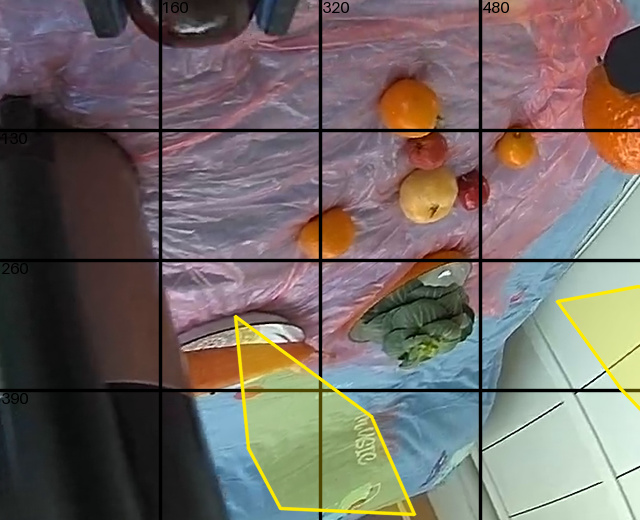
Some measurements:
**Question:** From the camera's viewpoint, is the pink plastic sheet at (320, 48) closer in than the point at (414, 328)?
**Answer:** yes

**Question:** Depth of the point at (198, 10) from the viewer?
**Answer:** 98 mm

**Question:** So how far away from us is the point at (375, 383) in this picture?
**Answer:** 1017 mm

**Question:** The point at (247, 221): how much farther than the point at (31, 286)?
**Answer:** 257 mm

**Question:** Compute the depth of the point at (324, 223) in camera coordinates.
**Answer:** 448 mm

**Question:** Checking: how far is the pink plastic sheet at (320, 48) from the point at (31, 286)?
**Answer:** 223 mm

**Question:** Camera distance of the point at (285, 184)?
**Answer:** 393 mm

